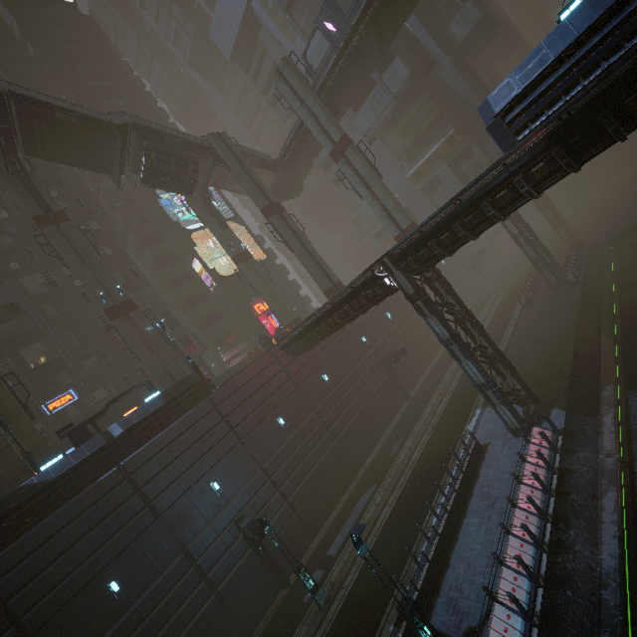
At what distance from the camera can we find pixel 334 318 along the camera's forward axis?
20625 mm

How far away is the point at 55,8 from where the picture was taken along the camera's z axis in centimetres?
4181

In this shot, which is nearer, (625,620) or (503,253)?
(625,620)

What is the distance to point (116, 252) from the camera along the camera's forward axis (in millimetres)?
32094

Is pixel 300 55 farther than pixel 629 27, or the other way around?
pixel 300 55

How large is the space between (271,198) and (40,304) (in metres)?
22.5

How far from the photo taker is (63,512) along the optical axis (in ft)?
51.4

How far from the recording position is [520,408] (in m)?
19.0

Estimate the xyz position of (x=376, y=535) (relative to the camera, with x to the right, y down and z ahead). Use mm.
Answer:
(3251, 12141, 17781)

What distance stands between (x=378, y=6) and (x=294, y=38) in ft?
71.1

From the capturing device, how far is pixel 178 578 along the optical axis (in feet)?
55.5

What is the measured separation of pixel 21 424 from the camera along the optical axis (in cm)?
1938

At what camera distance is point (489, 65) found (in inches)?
1572

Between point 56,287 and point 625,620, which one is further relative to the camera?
point 56,287

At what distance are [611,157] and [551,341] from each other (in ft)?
161

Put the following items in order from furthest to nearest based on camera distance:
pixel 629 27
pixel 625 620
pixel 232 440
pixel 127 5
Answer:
pixel 127 5
pixel 232 440
pixel 625 620
pixel 629 27

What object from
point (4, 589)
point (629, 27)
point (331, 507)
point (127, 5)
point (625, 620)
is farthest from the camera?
point (127, 5)

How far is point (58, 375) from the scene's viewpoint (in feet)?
90.3

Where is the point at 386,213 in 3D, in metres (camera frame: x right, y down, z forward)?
(5.65, -8.70, 26.38)

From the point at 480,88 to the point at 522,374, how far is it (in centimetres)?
2909

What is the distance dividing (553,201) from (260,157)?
55.1 m

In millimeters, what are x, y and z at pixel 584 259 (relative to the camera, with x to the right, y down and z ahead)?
(26907, -5985, 32188)

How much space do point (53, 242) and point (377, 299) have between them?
82.3 feet
